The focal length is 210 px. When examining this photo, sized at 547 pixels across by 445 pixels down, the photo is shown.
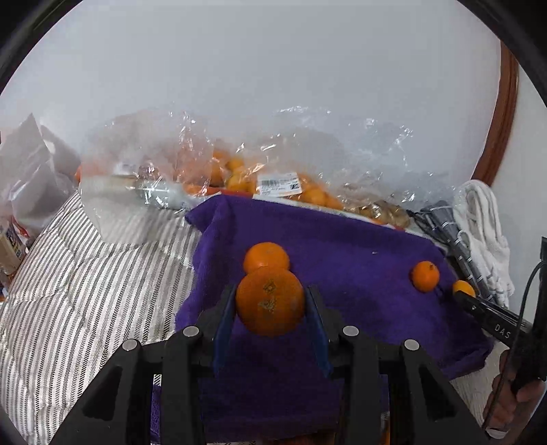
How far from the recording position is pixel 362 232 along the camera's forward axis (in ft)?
0.82

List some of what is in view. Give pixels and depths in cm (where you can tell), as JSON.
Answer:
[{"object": "bedcover", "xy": [79, 274]}, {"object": "mandarin", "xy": [269, 301], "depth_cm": 9.9}, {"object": "paper label", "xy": [280, 182], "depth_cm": 28.2}]

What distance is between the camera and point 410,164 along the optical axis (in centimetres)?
33.3

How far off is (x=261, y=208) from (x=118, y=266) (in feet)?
0.52

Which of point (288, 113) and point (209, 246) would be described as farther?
point (288, 113)

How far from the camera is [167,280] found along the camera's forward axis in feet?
0.55

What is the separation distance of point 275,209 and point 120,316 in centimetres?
18.2

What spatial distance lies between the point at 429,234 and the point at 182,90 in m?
0.50

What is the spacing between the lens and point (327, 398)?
0.12 m

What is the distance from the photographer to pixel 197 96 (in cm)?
26.7

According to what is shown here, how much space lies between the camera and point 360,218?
0.26 m

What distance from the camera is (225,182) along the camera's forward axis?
0.900ft

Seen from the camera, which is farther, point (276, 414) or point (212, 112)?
point (212, 112)

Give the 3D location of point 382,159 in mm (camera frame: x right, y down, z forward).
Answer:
(187, -133, 301)

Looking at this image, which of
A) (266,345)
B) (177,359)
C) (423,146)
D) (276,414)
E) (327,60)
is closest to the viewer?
(177,359)

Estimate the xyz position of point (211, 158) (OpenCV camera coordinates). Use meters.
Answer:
(-0.071, -0.096, 0.236)

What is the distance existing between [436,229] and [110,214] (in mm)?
540

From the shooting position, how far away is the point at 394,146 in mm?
286
